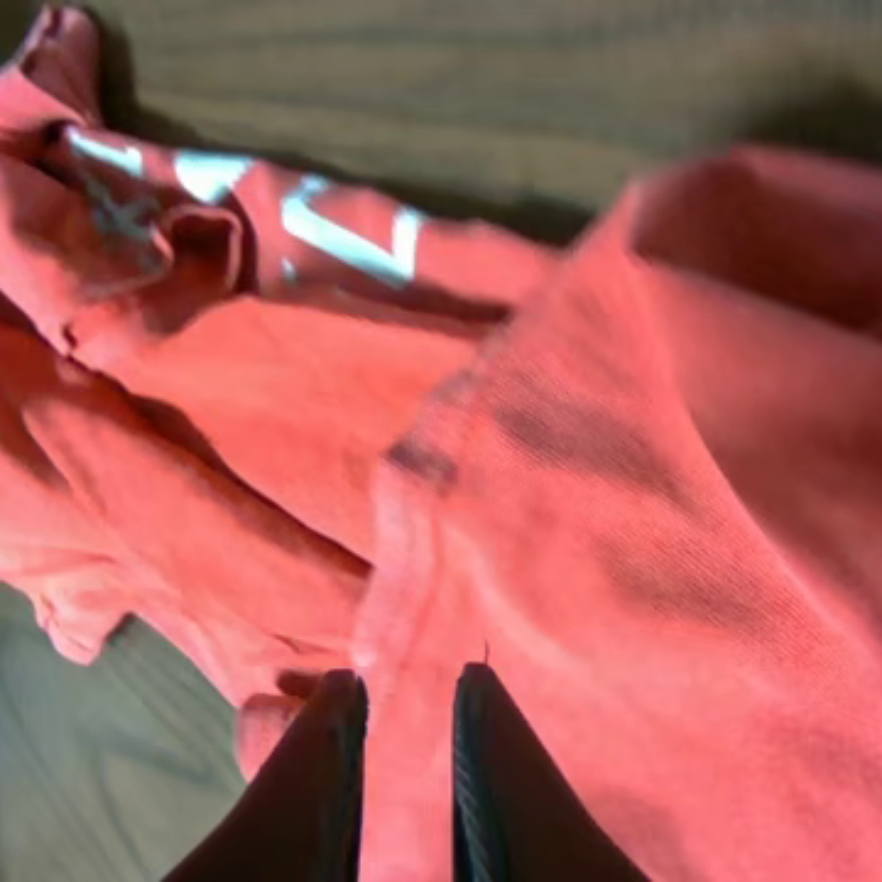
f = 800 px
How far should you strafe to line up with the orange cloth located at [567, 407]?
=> right: 0.027 m
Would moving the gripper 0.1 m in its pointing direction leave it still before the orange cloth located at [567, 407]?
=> no
